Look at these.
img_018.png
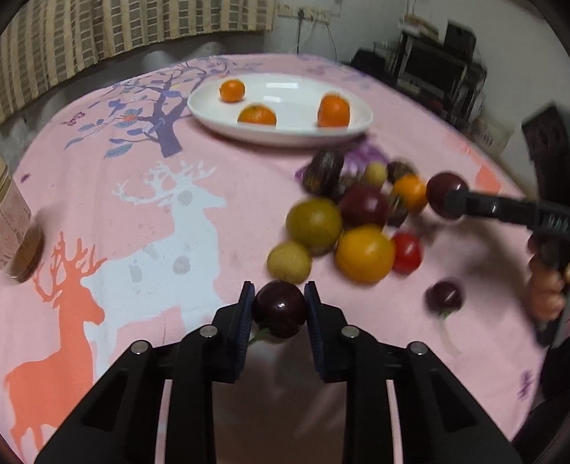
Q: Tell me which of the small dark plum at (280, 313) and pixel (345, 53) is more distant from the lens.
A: pixel (345, 53)
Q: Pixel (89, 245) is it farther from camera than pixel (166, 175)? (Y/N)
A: N
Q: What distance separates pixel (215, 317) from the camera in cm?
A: 9.0cm
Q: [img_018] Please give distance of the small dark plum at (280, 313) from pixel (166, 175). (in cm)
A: 17.4cm
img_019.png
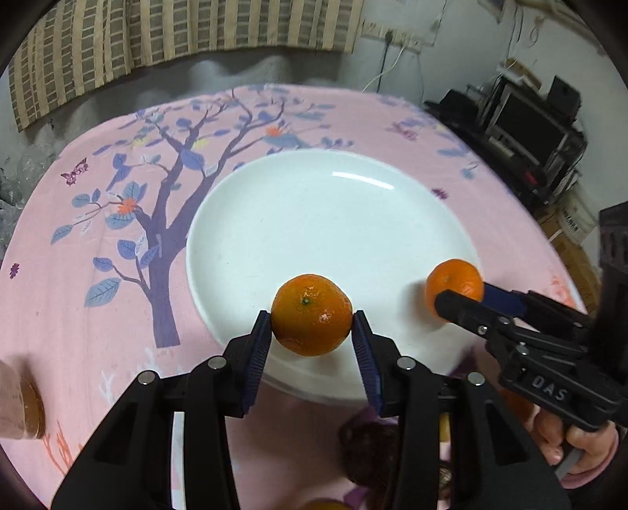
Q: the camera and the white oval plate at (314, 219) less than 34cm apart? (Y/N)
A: Y
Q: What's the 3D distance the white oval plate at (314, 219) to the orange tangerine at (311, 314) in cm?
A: 13.5cm
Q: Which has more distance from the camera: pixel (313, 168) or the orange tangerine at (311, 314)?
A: pixel (313, 168)
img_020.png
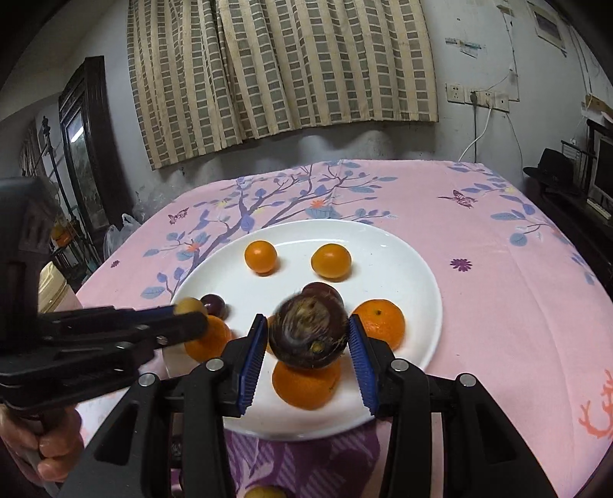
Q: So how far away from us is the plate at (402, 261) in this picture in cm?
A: 22.4cm
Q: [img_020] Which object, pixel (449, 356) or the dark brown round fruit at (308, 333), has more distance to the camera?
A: pixel (449, 356)
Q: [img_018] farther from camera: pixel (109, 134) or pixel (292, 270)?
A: pixel (109, 134)
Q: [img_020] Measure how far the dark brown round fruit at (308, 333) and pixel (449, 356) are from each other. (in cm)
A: 12.2cm
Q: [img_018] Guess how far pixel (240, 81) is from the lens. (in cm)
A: 28.7cm
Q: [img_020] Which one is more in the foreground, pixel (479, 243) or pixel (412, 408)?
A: pixel (412, 408)
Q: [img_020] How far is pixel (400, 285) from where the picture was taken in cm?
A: 21.4cm
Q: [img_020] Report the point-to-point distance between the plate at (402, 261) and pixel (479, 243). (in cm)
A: 12.8cm
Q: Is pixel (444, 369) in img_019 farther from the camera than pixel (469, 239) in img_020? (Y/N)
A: N
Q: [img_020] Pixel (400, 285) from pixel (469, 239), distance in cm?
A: 14.2cm
